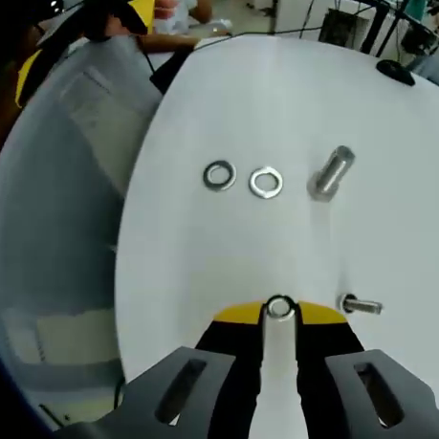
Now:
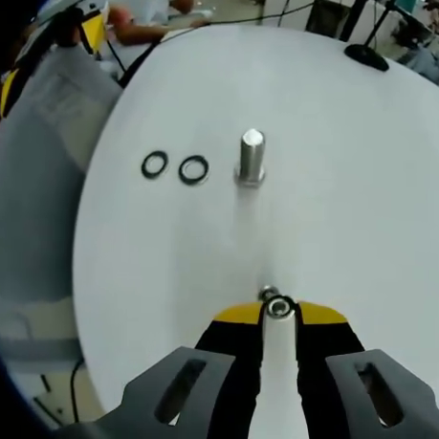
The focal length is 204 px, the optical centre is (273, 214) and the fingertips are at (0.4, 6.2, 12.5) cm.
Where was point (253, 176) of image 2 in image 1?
[323, 187]
